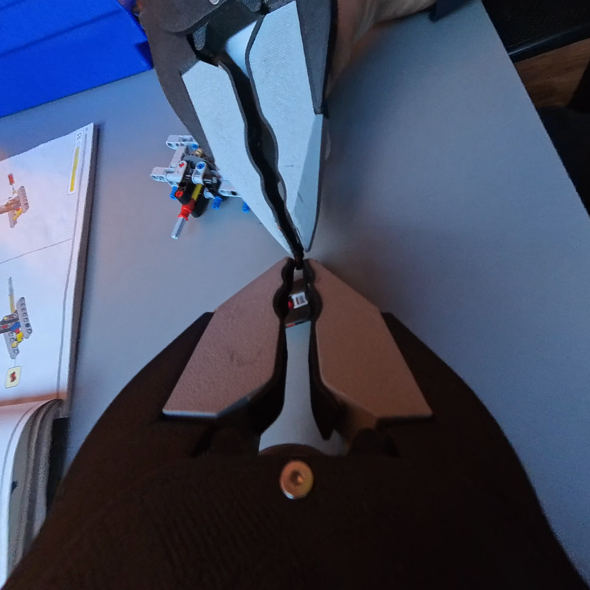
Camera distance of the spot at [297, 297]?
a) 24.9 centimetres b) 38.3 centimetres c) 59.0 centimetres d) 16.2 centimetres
d
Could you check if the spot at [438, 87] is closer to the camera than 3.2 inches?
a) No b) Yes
a
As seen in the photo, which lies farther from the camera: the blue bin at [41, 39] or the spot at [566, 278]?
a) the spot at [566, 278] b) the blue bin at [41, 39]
b
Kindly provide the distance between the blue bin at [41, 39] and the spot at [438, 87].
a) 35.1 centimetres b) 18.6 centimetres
a
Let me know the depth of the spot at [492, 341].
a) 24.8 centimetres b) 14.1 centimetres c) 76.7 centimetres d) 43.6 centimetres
b
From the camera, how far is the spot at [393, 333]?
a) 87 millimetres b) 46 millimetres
a
